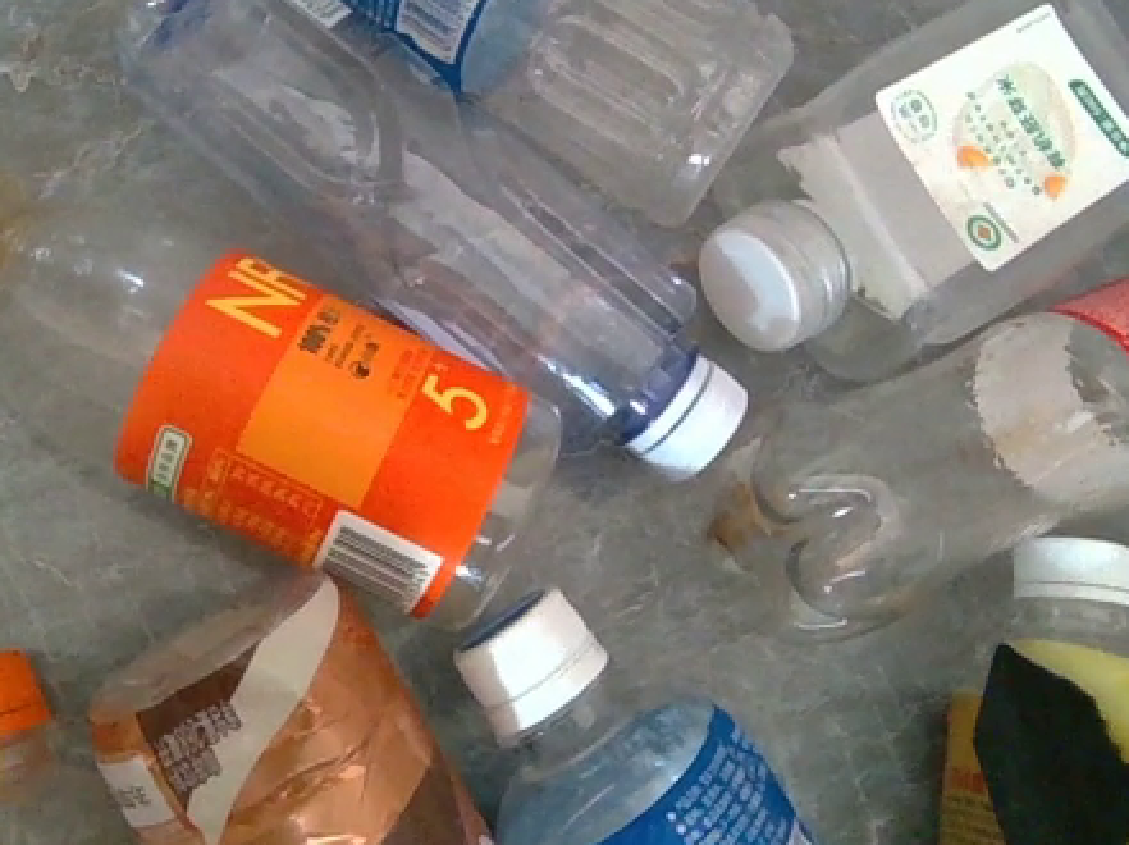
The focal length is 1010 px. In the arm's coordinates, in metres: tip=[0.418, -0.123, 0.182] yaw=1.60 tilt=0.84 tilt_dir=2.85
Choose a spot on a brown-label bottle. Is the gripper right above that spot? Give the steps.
Brown-label bottle: at (303, 795)
Spot straight below the gripper: (307, 682)
Offset right in the picture ≈ 0.000 m
Offset up in the picture ≈ -0.019 m
Picture right, in the arm's axes = (cos(yaw), sin(yaw)) = (cos(1.60), sin(1.60)) = (-0.029, 1.000)
Picture up, in the arm's axes = (-sin(yaw), cos(yaw)) = (-1.000, -0.029)
Move = offset right * picture right + offset up * picture up = 0.000 * (-0.029, 1.000) + (-0.019) * (-1.000, -0.029) = (0.019, 0.001) m
Goal = tip + move = (0.418, -0.123) + (0.019, 0.001) = (0.437, -0.122) m
Distance to move = sqrt(0.019^2 + 0.001^2) = 0.019 m
Lined up (within 0.02 m)? 0.019 < 0.02, so yes
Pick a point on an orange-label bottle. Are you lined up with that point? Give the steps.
Orange-label bottle: at (303, 423)
Spot straight below the gripper: (307, 682)
Offset right in the picture ≈ -0.003 m
Offset up in the picture ≈ 0.050 m
Picture right, in the arm's axes = (cos(yaw), sin(yaw)) = (cos(1.60), sin(1.60)) = (-0.029, 1.000)
Picture up, in the arm's axes = (-sin(yaw), cos(yaw)) = (-1.000, -0.029)
Move = offset right * picture right + offset up * picture up = -0.003 * (-0.029, 1.000) + 0.050 * (-1.000, -0.029) = (-0.050, -0.004) m
Goal = tip + move = (0.418, -0.123) + (-0.050, -0.004) = (0.368, -0.127) m
Distance to move = sqrt((-0.050)^2 + (-0.004)^2) = 0.050 m
Lined up (within 0.02 m)? 0.050 >= 0.02, so no
